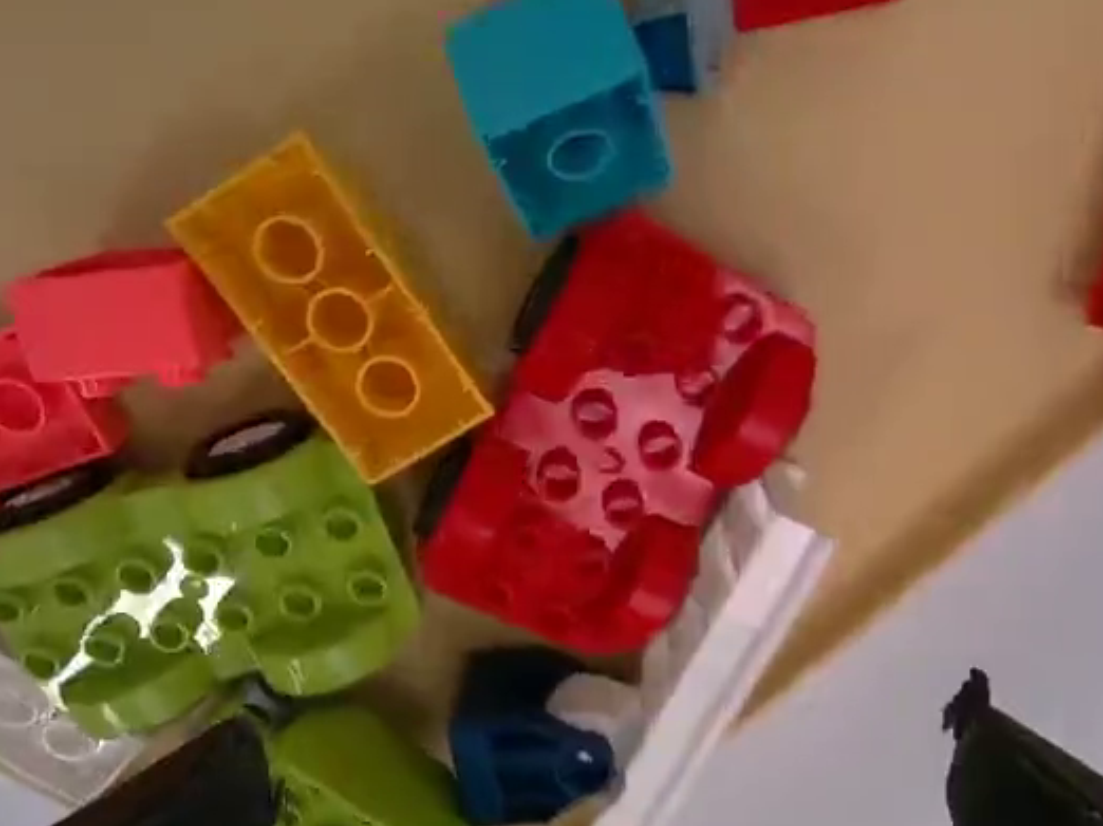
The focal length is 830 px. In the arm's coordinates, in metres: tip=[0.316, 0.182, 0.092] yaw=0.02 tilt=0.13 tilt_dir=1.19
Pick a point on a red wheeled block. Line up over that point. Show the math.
Red wheeled block: pixel (601, 451)
Spot straight below the gripper: (588, 482)
Offset right in the image ≈ 0.003 m
Offset up in the image ≈ 0.007 m
Image right, in the arm's axes = (cos(yaw), sin(yaw)) = (cos(0.02), sin(0.02)) = (1.000, 0.020)
Image up, in the arm's axes = (-sin(yaw), cos(yaw)) = (-0.020, 1.000)
Move = offset right * image right + offset up * image up = 0.003 * (1.000, 0.020) + 0.007 * (-0.020, 1.000) = (0.003, 0.007) m
Goal = tip + move = (0.316, 0.182) + (0.003, 0.007) = (0.319, 0.189) m
Length of the move = sqrt(0.003^2 + 0.007^2) = 0.008 m
Lined up already (within 0.02 m)? 0.008 < 0.02, so yes
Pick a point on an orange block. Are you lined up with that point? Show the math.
Orange block: pixel (337, 313)
Spot straight below the gripper: (588, 482)
Offset right in the image ≈ -0.049 m
Offset up in the image ≈ 0.037 m
Image right, in the arm's axes = (cos(yaw), sin(yaw)) = (cos(0.02), sin(0.02)) = (1.000, 0.020)
Image up, in the arm's axes = (-sin(yaw), cos(yaw)) = (-0.020, 1.000)
Move = offset right * image right + offset up * image up = -0.049 * (1.000, 0.020) + 0.037 * (-0.020, 1.000) = (-0.050, 0.036) m
Goal = tip + move = (0.316, 0.182) + (-0.050, 0.036) = (0.266, 0.218) m
Length of the move = sqrt((-0.050)^2 + 0.036^2) = 0.062 m
Lined up (within 0.02 m)? 0.062 >= 0.02, so no
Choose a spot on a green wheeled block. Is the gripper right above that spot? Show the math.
Green wheeled block: pixel (191, 579)
Spot straight below the gripper: (588, 482)
Offset right in the image ≈ -0.089 m
Offset up in the image ≈ -0.022 m
Image right, in the arm's axes = (cos(yaw), sin(yaw)) = (cos(0.02), sin(0.02)) = (1.000, 0.020)
Image up, in the arm's axes = (-sin(yaw), cos(yaw)) = (-0.020, 1.000)
Move = offset right * image right + offset up * image up = -0.089 * (1.000, 0.020) + (-0.022) * (-0.020, 1.000) = (-0.089, -0.024) m
Goal = tip + move = (0.316, 0.182) + (-0.089, -0.024) = (0.227, 0.158) m
Length of the move = sqrt((-0.089)^2 + (-0.024)^2) = 0.092 m
Lined up (within 0.02 m)? 0.092 >= 0.02, so no
